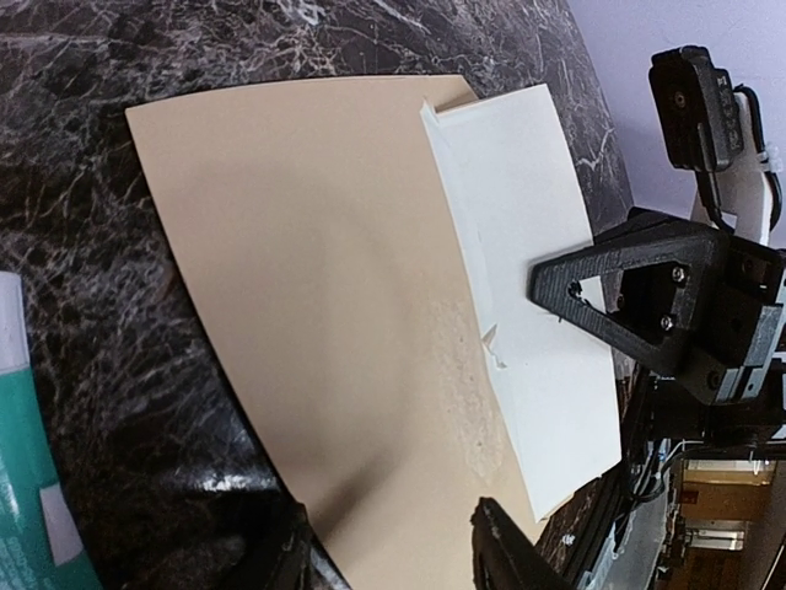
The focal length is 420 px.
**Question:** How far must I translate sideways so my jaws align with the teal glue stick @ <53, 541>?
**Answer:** 0.051 m to the left, roughly.

